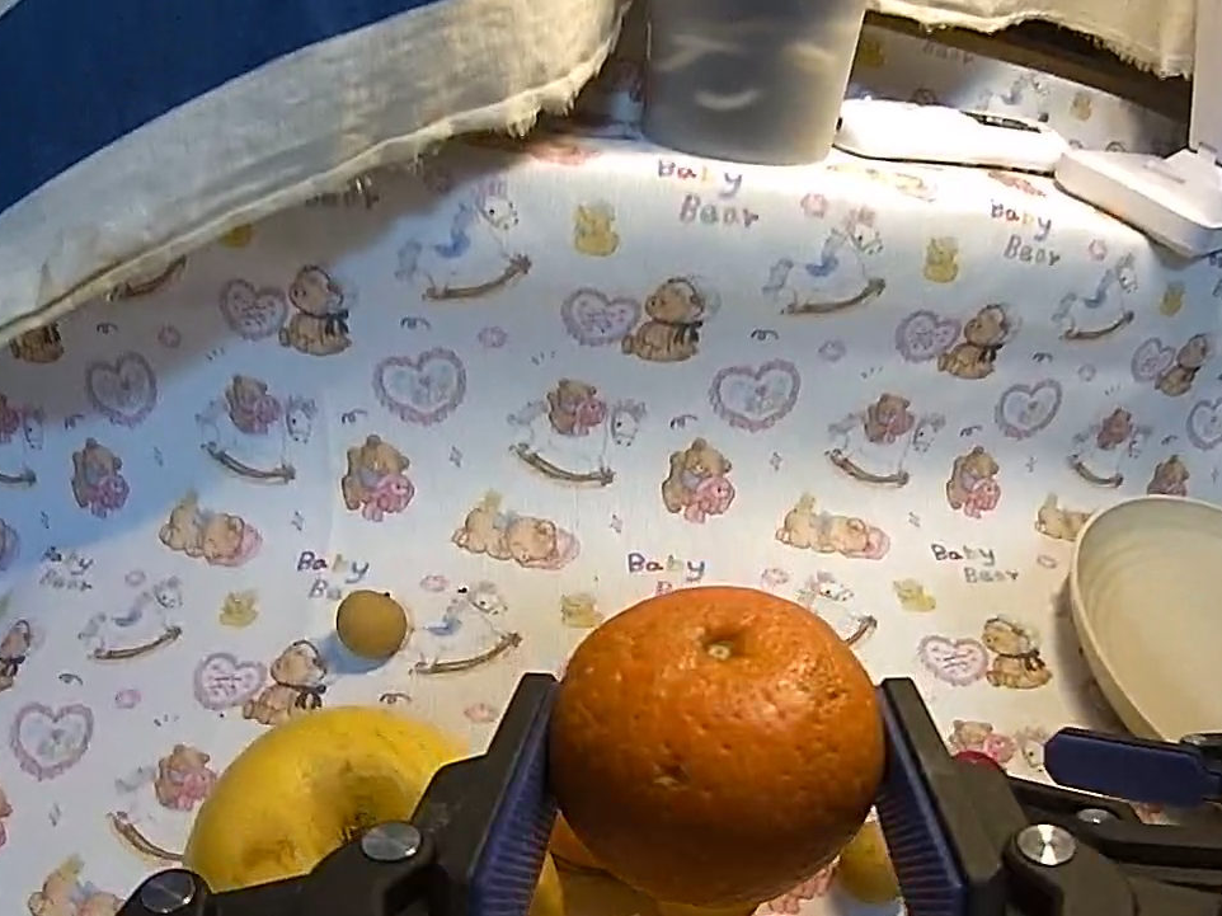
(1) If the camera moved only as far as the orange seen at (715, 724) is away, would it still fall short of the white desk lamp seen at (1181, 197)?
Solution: yes
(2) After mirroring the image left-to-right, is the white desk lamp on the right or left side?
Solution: left
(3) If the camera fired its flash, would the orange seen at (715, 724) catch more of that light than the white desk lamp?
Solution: yes
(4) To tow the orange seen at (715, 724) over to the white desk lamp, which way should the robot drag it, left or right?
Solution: right
